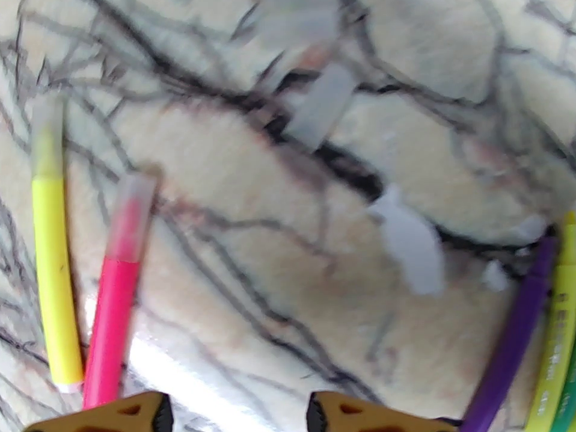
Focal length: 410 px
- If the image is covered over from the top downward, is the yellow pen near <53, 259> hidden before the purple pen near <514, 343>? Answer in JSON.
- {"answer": "yes"}
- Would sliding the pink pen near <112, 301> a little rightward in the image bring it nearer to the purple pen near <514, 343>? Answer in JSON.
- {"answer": "yes"}
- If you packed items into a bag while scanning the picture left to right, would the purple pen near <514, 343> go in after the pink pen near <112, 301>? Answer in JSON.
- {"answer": "yes"}
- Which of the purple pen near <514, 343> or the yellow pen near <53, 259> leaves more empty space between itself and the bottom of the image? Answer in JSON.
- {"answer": "the yellow pen"}
